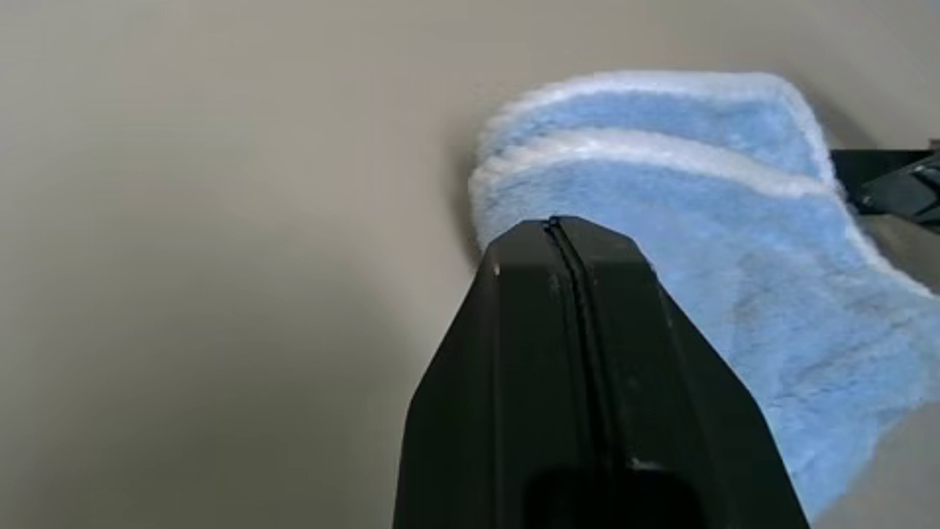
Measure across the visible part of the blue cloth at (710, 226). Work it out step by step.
True size ≈ 12.8 cm
Edges: (546, 89), (923, 404)
Size in pixels = √((923 - 546)² + (404 - 89)²) = 491 px
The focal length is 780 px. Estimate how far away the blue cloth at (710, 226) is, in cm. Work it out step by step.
Distance = focal length × true size / size in pixels = 780 × 12.8 / 491 = 20.3 cm
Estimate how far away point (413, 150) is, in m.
0.217
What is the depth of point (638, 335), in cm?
6.8
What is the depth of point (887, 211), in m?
0.284
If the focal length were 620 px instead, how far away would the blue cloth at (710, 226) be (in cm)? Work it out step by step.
Distance = focal length × true size / size in pixels = 620 × 12.8 / 491 = 16.2 cm
